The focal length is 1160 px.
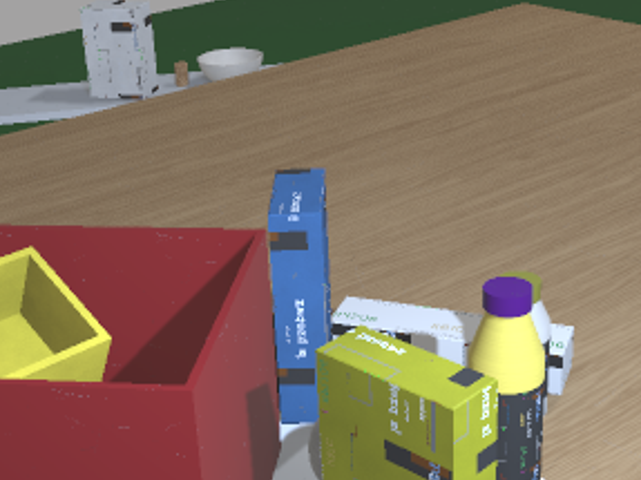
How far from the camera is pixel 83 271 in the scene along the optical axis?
0.777 metres

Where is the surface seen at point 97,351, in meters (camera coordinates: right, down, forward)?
(-0.135, 0.067, 0.694)

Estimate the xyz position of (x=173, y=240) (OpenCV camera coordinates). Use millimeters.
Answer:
(-97, 0, 758)

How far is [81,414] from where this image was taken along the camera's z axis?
0.586 metres

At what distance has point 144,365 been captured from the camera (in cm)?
80.2

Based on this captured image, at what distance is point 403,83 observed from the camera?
162.7cm

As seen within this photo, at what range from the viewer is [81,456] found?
597 millimetres

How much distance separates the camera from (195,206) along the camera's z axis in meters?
1.245

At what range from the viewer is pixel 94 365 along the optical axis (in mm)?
702

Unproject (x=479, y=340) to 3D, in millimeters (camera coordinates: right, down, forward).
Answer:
(97, 62, 711)

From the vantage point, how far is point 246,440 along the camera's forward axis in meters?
0.702

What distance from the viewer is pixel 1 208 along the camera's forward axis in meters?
1.264
